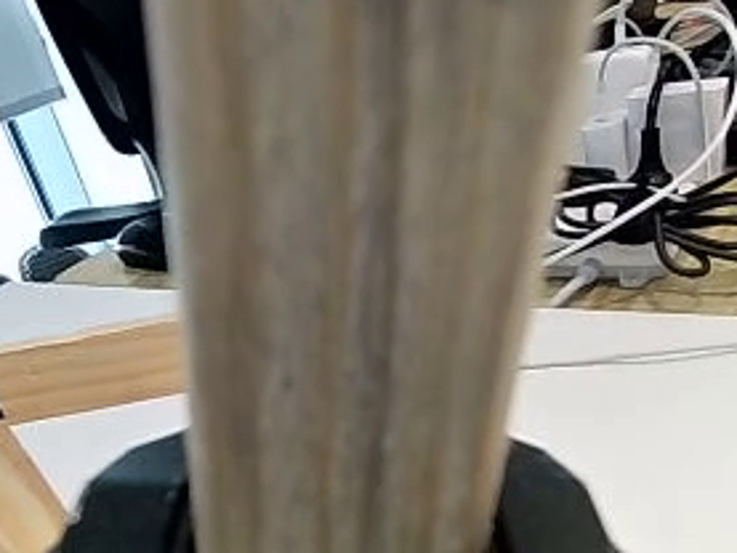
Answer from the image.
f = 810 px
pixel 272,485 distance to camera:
6.1 cm
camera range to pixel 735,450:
34.1 cm
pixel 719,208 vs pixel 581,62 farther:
pixel 719,208
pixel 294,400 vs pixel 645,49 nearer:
pixel 294,400
